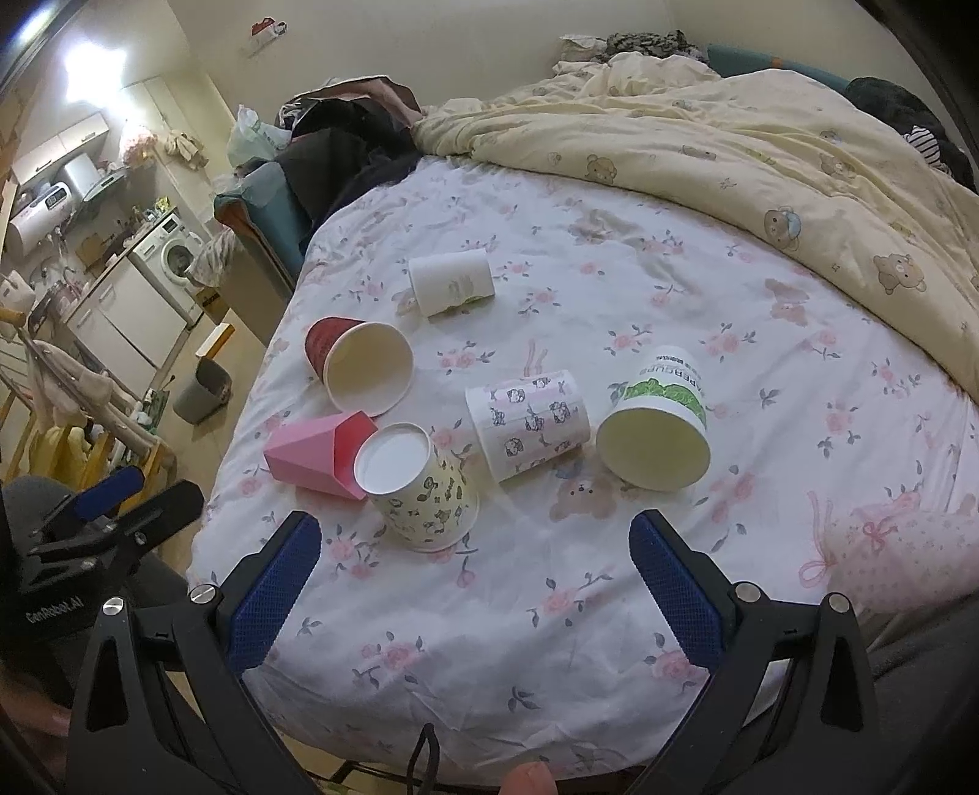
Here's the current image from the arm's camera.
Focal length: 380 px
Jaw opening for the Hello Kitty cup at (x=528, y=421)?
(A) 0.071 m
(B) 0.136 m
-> A
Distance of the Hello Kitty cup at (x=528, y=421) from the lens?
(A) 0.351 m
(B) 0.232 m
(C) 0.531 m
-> B
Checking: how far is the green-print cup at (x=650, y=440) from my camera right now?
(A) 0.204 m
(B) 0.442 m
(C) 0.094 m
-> A
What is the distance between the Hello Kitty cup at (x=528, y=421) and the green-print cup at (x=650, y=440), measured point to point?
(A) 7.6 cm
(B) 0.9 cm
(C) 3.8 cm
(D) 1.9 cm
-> A
